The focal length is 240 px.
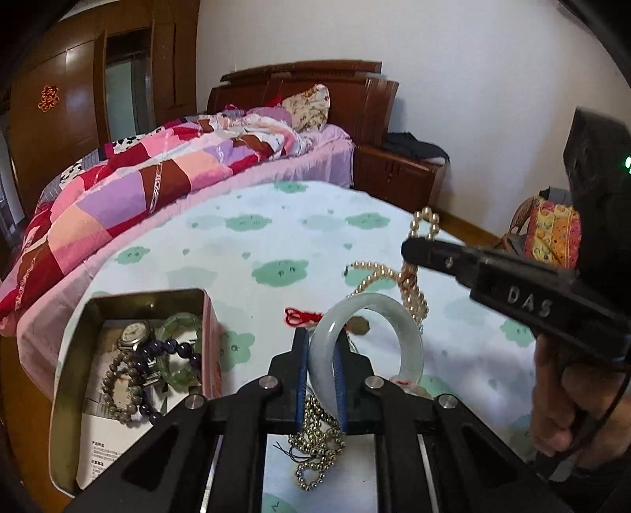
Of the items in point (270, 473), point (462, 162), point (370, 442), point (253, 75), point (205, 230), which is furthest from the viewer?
point (253, 75)

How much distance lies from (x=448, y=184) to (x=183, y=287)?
5.674ft

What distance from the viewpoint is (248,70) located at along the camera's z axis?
1.651m

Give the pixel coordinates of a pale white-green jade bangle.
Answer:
(408, 335)

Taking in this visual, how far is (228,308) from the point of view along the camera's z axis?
0.788ft

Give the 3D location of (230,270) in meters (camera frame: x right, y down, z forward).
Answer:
(-0.105, -0.002, 0.280)

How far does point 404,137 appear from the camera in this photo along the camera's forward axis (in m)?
1.368

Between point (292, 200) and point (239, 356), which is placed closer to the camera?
point (239, 356)

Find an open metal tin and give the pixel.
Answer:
(70, 355)

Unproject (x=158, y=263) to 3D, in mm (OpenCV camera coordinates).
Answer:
(-215, -11, 276)

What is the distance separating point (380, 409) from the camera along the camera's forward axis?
0.067 m

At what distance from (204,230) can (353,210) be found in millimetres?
238

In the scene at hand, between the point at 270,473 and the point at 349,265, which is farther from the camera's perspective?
the point at 349,265

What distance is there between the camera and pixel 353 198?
16.60 inches

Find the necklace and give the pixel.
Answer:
[411, 288]

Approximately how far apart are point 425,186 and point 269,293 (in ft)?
4.151

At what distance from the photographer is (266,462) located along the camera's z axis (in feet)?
0.437

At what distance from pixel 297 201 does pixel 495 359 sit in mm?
369

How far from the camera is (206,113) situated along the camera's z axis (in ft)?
7.005

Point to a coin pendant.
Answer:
[299, 317]

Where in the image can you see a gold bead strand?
(315, 445)

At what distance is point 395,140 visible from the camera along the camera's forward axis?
4.427 feet
